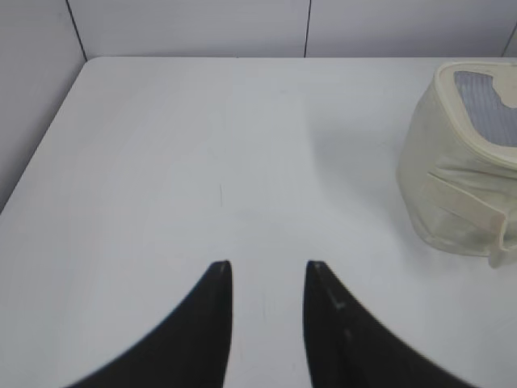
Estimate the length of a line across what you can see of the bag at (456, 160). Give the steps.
Actual size ≈ 20.0 cm
Edge pixels: (456, 61), (456, 254)
Size in the image = 254 − 61 = 193 px
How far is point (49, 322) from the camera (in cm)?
36.1
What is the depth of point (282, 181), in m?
0.488
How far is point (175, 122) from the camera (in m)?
0.566
